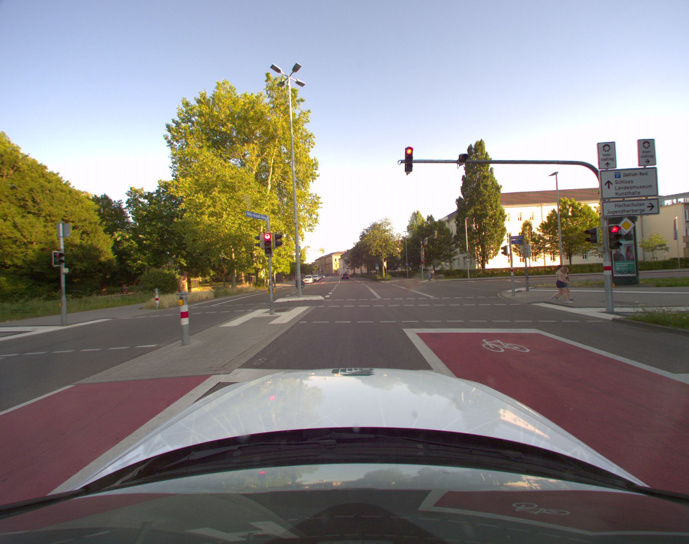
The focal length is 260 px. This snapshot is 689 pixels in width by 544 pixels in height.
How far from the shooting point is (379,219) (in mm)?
43918

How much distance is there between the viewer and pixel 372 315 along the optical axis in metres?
9.15

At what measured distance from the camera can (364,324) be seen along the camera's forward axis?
7.61 meters

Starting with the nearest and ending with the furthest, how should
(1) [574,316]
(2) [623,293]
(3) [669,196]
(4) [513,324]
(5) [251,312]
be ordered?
(4) [513,324]
(1) [574,316]
(5) [251,312]
(2) [623,293]
(3) [669,196]

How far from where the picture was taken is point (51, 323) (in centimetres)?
1175

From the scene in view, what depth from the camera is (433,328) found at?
685 cm

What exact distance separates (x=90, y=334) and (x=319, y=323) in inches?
302

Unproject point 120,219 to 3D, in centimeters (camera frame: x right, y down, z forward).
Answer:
(-4062, -890, 4568)

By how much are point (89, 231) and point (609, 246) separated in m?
47.0

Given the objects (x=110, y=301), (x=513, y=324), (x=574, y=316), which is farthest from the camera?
(x=110, y=301)

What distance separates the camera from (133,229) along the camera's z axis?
133 feet

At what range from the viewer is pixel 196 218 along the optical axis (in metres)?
25.8

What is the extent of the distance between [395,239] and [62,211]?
1620 inches

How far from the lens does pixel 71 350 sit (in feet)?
21.0

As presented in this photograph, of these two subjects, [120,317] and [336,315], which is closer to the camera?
[336,315]

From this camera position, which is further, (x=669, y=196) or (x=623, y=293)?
(x=669, y=196)

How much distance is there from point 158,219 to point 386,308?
147 ft

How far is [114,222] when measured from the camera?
4561 centimetres

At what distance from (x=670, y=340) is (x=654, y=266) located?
45165 mm

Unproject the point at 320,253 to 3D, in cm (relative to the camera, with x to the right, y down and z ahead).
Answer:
(-473, -274, 4189)

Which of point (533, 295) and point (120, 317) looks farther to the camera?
point (533, 295)

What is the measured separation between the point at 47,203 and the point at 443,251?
49.5 meters

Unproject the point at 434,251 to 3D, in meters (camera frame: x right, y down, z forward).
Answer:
(14.53, -3.11, 44.00)
